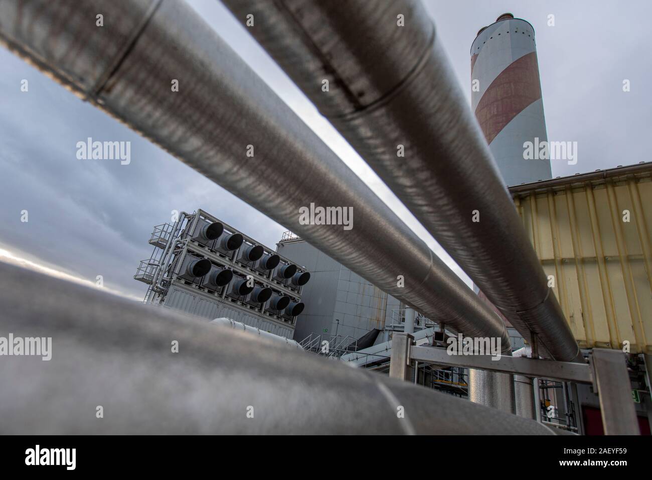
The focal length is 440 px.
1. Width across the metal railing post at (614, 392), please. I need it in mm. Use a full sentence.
The real width of the metal railing post at (614, 392) is roughly 285mm.
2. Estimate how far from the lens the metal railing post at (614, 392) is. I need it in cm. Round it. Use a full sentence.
In this image, the depth of the metal railing post at (614, 392) is roughly 372cm.
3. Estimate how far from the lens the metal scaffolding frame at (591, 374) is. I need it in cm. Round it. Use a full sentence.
The camera sees the metal scaffolding frame at (591, 374) at a depth of 390cm.
